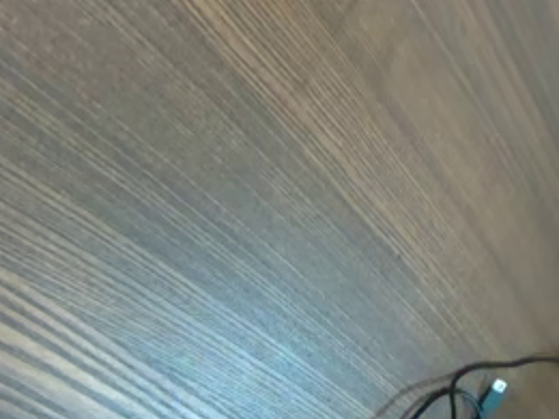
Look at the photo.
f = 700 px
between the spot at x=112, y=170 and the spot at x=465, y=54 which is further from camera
The spot at x=465, y=54, it's more distant.
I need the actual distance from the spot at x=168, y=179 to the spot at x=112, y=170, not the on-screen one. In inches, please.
approx 1.0in
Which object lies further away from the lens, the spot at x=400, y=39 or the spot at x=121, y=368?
The spot at x=400, y=39, by depth.
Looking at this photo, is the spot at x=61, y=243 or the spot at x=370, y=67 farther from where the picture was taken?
It's the spot at x=370, y=67.
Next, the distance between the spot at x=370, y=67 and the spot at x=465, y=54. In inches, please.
About 3.2in.
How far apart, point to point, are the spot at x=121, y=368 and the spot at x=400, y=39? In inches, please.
8.4in or so.
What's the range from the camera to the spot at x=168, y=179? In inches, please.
11.0in, roughly.
